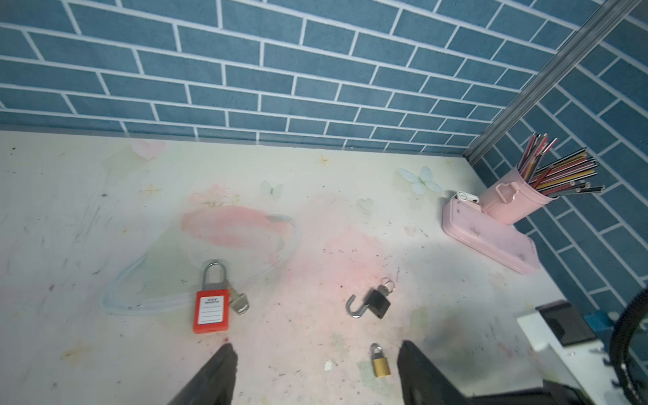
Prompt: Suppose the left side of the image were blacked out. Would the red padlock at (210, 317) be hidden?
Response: yes

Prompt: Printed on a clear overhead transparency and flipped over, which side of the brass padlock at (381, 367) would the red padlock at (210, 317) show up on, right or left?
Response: right

